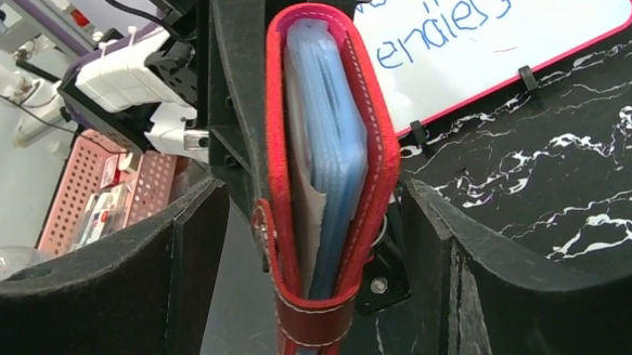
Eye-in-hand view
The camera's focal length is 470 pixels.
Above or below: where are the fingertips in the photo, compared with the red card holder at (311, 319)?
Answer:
above
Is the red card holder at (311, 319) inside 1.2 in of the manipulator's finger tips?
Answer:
no
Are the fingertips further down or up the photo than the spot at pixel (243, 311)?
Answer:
up
